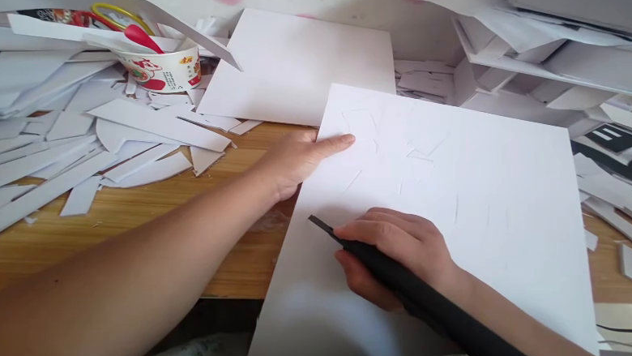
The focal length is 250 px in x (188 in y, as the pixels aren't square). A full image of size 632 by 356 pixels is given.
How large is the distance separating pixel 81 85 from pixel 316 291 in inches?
19.68

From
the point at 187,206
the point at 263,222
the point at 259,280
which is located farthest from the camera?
the point at 263,222

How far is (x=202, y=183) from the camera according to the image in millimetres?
310

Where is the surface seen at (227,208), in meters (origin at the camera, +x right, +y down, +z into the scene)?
(-0.073, 0.031, 0.225)

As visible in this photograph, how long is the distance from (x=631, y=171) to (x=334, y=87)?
0.530 metres

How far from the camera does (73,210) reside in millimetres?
276

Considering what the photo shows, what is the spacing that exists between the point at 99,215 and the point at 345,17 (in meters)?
0.585

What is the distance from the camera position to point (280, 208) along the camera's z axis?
305mm

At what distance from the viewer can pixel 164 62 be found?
13.04 inches

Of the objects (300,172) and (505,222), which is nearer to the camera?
(300,172)

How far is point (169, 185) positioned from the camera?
30.3 cm

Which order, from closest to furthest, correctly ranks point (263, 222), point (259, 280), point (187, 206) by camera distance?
1. point (187, 206)
2. point (259, 280)
3. point (263, 222)

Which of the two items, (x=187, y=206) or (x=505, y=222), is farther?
(x=505, y=222)

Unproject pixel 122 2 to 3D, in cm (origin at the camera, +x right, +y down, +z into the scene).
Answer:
(-30.7, -36.1, 32.8)

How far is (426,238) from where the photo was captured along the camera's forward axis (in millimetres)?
193

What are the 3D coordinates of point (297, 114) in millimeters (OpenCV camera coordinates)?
(-29, -133, 385)

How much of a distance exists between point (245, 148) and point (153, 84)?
0.213 m

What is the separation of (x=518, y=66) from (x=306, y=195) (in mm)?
374

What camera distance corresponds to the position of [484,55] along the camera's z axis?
0.304 metres

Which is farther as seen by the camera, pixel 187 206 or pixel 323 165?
pixel 323 165

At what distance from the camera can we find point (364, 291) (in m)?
0.200

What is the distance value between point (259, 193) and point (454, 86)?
1.632ft

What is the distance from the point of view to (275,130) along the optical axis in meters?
0.375
